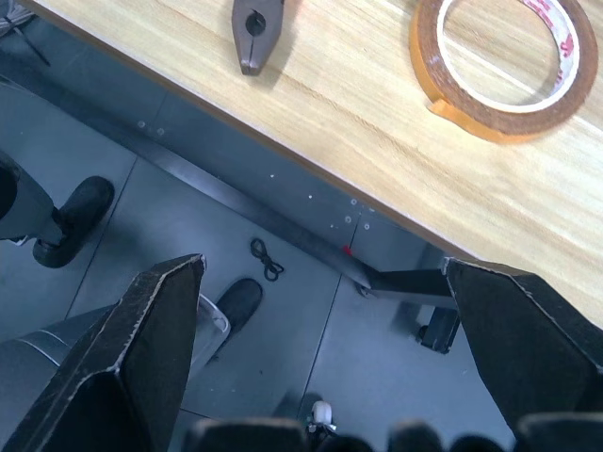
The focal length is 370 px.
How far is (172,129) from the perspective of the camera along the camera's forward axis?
30.74 inches

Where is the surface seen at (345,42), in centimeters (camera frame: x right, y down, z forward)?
(3.0, -11.7, 23.8)

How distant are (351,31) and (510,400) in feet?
0.756

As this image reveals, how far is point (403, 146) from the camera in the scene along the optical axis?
23.4 centimetres

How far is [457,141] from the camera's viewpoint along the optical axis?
0.782 feet

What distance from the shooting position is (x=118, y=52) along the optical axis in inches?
8.65

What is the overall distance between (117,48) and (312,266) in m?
0.613

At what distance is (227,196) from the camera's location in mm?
761

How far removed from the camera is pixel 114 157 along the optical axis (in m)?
0.753

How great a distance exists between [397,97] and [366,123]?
28mm

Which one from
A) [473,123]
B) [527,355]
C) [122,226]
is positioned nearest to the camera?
[527,355]

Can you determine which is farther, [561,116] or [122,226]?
[122,226]

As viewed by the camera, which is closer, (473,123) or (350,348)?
(473,123)

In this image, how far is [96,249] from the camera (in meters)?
0.732

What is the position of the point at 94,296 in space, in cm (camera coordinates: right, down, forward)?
(-39.5, 13.7, 71.8)

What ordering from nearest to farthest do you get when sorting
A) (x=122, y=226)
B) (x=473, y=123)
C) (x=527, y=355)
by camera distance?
1. (x=527, y=355)
2. (x=473, y=123)
3. (x=122, y=226)

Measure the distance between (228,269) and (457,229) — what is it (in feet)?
1.918

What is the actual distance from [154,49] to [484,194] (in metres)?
0.221

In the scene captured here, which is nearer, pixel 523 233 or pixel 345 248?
pixel 523 233

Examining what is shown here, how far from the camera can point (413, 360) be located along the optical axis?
0.786 metres

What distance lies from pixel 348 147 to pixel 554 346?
179 millimetres

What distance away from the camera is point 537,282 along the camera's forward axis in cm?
7.4

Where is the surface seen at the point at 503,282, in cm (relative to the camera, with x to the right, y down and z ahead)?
(4.4, 1.2, 7.8)
